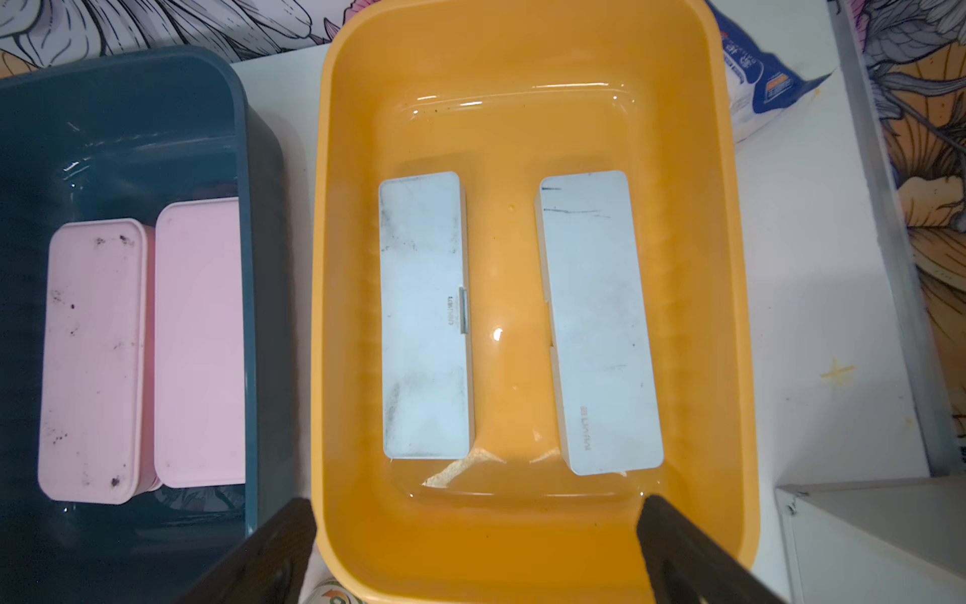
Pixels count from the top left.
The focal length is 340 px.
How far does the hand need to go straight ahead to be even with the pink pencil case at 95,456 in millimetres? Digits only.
123
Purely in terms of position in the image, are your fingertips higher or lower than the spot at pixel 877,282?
lower
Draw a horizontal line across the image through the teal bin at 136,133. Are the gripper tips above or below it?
below
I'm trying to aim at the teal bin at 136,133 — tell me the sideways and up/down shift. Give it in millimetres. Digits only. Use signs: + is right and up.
(-301, 89)
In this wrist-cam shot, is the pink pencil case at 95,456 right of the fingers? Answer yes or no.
no
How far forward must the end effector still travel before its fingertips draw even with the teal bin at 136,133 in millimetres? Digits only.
268
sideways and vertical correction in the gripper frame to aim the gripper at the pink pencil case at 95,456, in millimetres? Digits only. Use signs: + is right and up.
(-295, -119)
